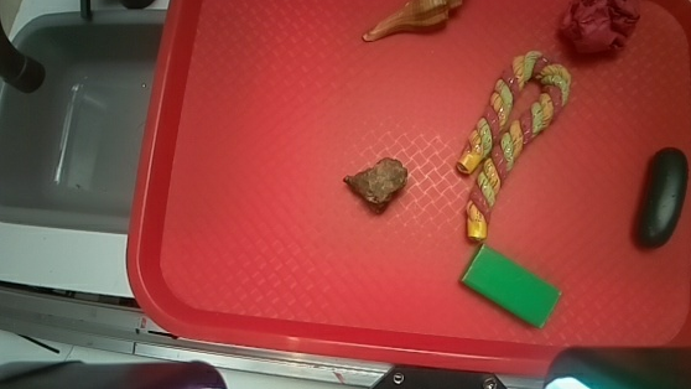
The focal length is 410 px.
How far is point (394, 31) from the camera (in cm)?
29.3
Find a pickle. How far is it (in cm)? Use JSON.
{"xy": [661, 196], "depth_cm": 25.8}
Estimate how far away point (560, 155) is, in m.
0.278
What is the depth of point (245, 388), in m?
0.282
